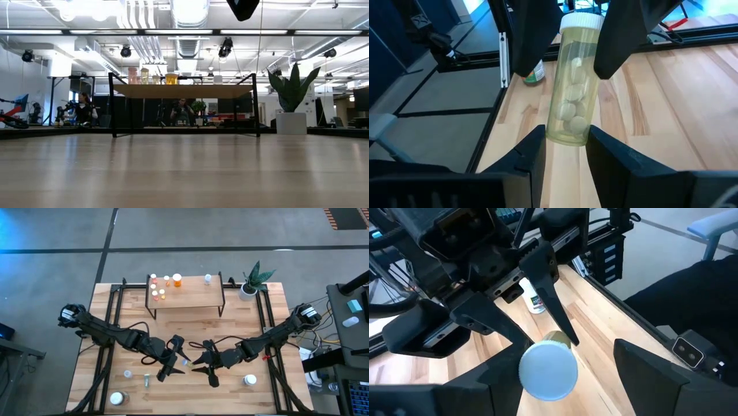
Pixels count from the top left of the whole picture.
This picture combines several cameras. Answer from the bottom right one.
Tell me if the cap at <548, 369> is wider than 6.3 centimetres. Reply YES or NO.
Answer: NO
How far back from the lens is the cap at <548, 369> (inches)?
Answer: The camera is 3.2 inches from the cap at <548, 369>.
